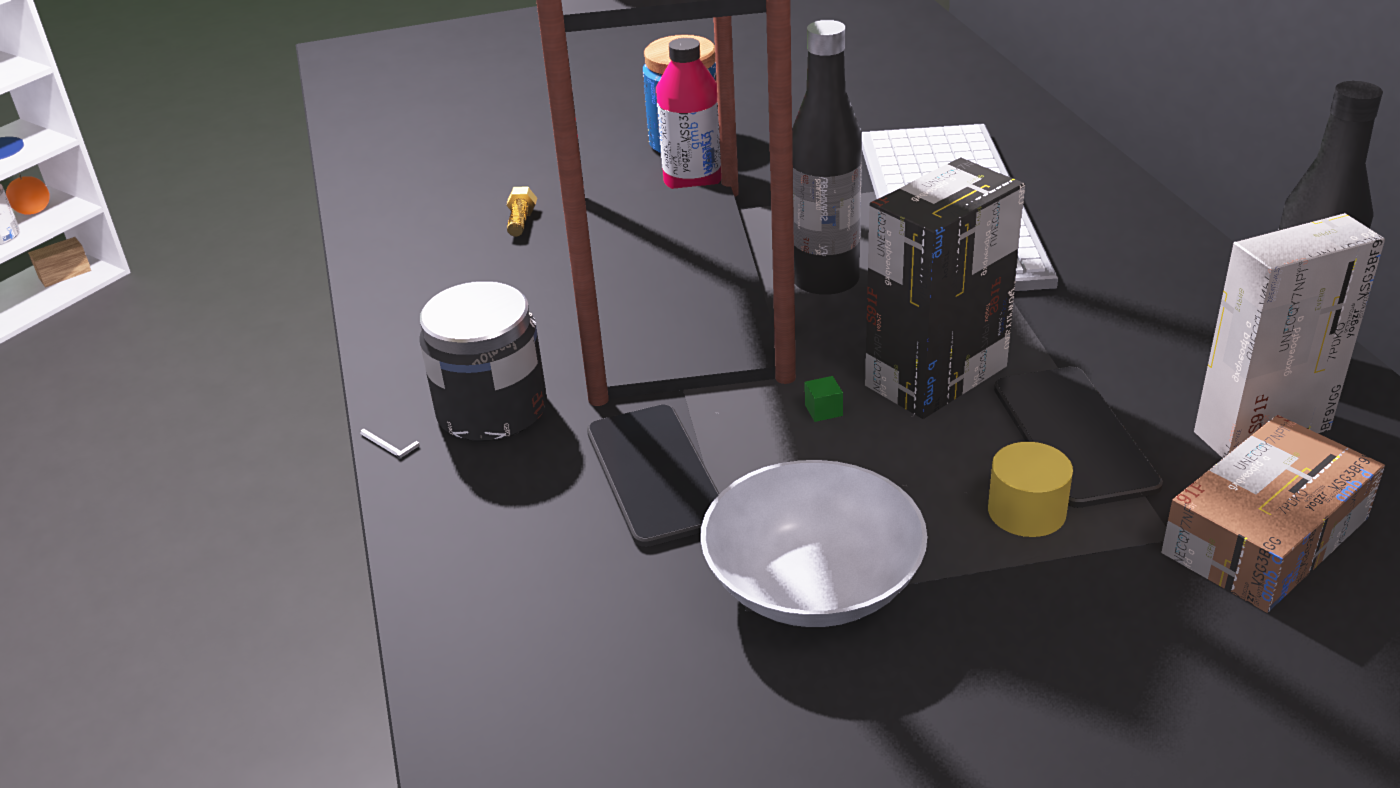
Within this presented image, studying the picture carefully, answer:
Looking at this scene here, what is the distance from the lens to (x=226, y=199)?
287.1cm

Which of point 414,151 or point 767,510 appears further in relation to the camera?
point 414,151

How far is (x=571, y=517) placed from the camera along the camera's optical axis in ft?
3.175

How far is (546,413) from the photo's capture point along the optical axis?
3.504ft

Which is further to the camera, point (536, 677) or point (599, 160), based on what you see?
point (599, 160)

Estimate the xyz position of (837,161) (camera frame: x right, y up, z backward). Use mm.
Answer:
(113, 190, -1106)

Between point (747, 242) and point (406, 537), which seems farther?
point (747, 242)

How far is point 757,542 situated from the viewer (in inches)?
36.26

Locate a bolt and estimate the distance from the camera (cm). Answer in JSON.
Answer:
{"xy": [520, 209], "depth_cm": 129.7}

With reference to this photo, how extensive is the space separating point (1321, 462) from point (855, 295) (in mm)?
416

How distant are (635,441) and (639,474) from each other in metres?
0.039

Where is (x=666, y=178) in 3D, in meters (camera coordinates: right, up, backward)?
(-0.034, 0.216, -1.355)

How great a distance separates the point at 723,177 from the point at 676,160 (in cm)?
5.0

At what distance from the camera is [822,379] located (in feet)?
3.426

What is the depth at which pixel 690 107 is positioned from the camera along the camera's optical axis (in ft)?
4.241

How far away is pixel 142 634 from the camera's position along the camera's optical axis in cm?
185.7

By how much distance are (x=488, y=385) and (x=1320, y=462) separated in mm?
582

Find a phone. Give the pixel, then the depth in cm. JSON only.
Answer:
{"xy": [653, 473], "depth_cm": 98.8}

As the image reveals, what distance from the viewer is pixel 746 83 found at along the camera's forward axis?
1547 millimetres
